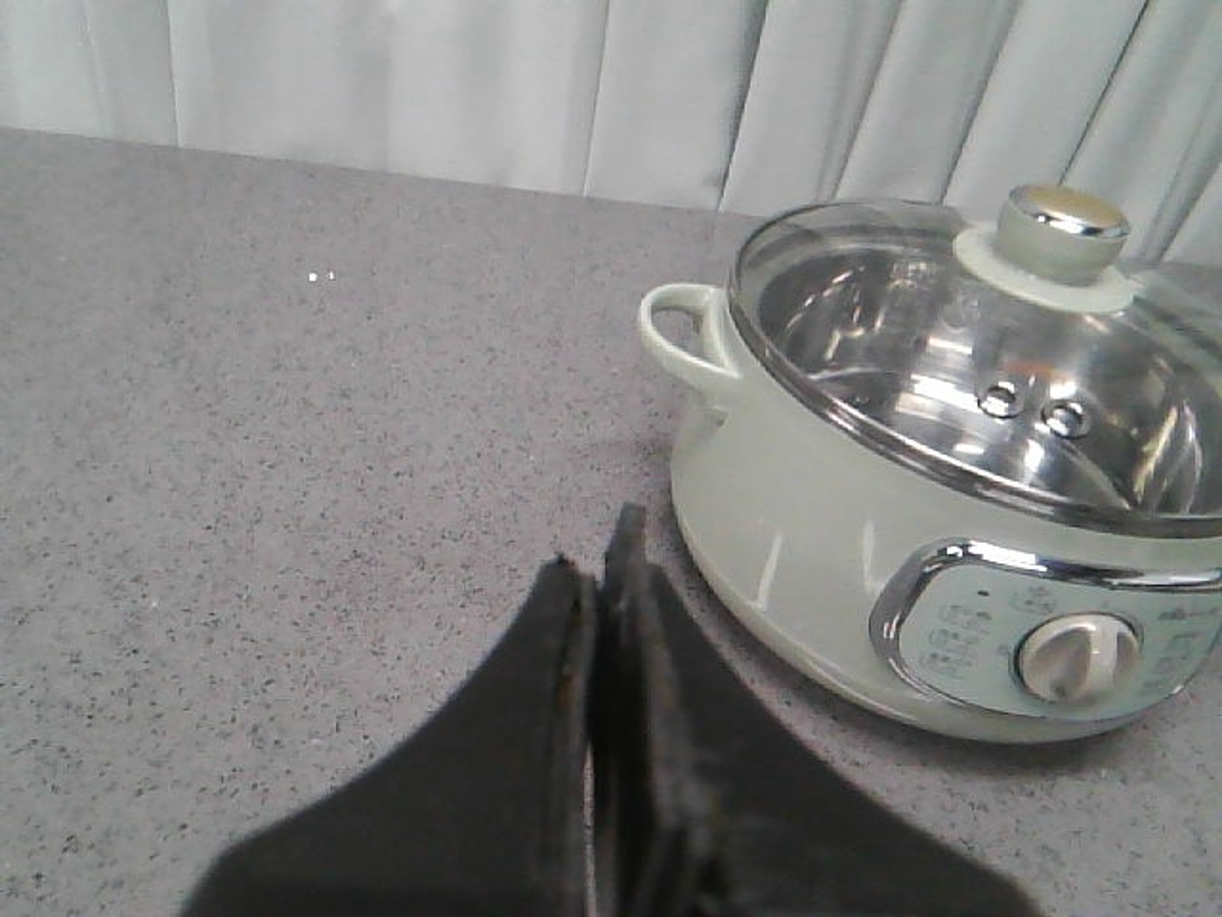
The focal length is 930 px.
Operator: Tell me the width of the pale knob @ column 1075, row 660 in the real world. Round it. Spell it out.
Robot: Four centimetres
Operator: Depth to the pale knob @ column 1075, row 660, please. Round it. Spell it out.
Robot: Thirty-one centimetres
